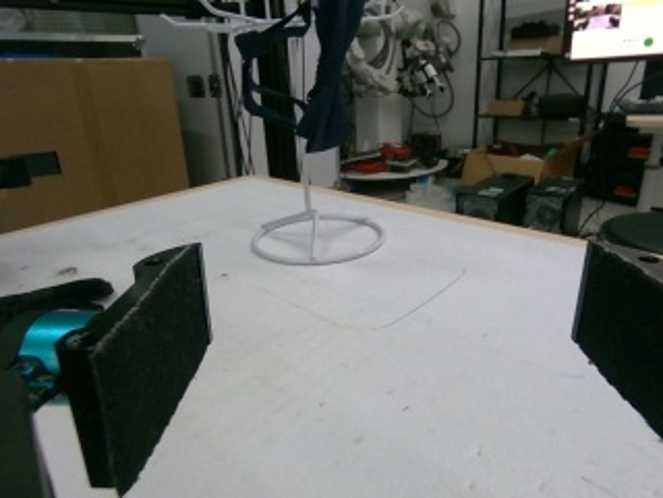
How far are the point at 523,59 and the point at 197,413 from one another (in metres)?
3.300

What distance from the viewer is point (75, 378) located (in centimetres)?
6.2

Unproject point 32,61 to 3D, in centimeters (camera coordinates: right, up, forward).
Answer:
(-106.0, 66.5, 161.3)

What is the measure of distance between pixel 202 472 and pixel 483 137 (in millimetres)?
3504

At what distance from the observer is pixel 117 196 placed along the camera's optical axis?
1.924 metres

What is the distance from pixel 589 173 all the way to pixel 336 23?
2732 mm

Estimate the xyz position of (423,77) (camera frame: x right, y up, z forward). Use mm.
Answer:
(613, 1133, 2958)

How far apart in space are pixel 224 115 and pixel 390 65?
1.280 metres

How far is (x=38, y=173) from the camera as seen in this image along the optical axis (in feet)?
1.453

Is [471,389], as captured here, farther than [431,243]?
No

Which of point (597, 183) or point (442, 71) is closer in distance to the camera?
point (597, 183)

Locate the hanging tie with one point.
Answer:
(324, 84)

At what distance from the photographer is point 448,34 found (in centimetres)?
320.5

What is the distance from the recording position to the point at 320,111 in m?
0.341

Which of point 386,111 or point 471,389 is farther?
point 386,111

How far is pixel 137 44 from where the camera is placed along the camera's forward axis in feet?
6.692

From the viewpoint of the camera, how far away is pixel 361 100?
3.098 metres

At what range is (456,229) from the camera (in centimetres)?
47.7
